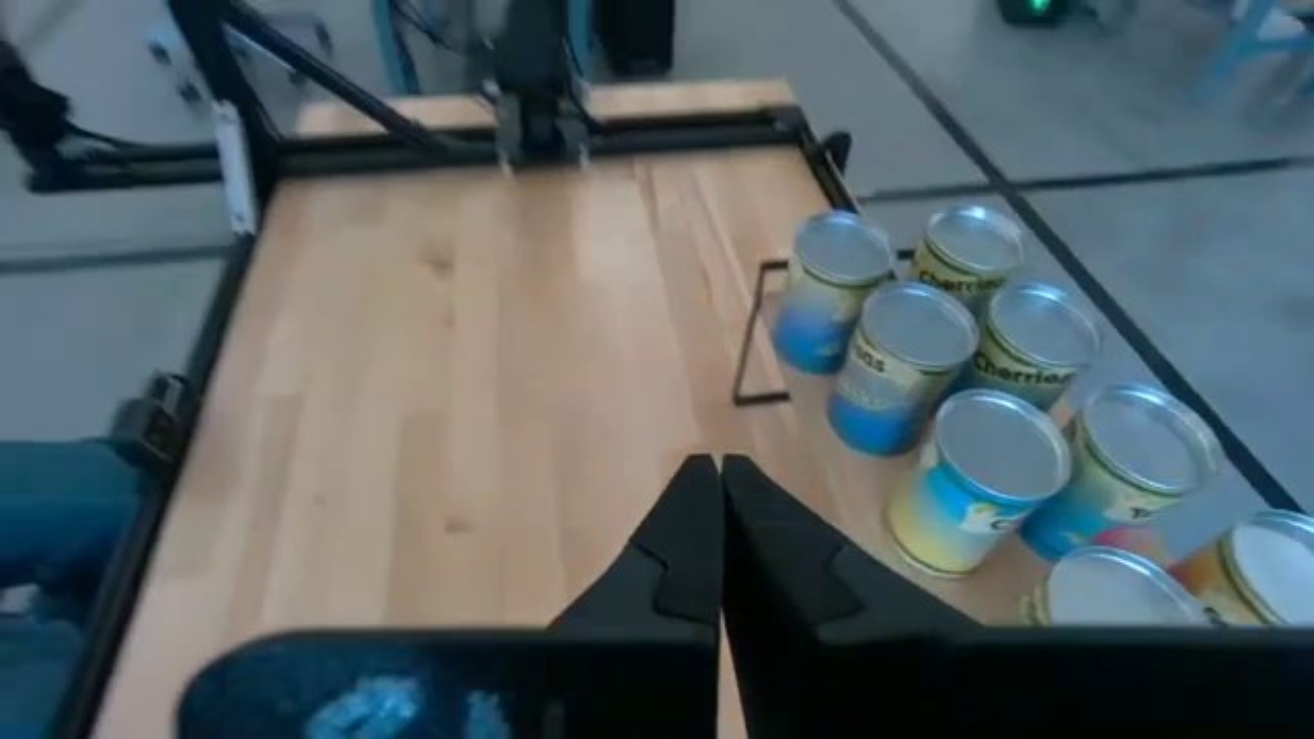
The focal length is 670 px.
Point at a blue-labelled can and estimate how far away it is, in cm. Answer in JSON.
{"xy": [842, 263], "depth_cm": 42.5}
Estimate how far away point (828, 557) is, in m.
0.068
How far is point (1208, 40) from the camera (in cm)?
292.3
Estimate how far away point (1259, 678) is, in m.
0.034
